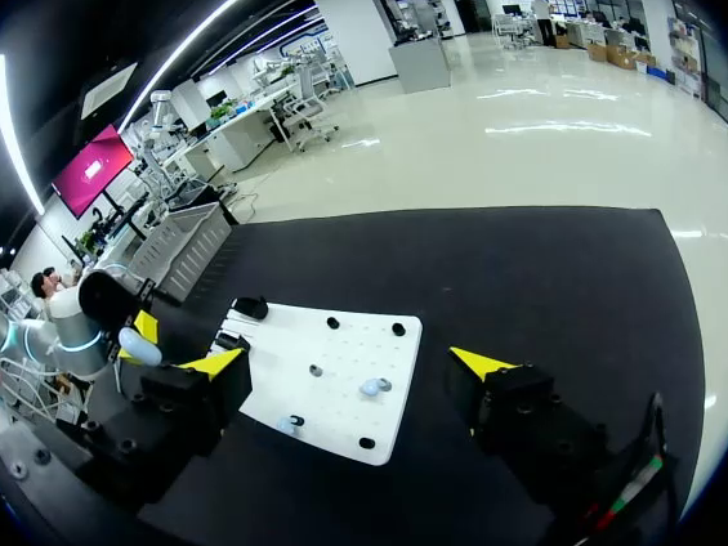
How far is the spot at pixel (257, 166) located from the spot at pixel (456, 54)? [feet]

14.6

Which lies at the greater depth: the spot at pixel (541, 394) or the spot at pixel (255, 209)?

spot at pixel (255, 209)

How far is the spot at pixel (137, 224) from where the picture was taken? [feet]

4.8

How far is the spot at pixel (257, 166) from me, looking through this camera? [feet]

10.8

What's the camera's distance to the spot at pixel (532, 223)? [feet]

1.0

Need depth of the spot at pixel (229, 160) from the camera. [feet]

11.3

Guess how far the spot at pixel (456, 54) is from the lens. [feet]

12.8

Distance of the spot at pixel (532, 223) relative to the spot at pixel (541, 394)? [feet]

1.0

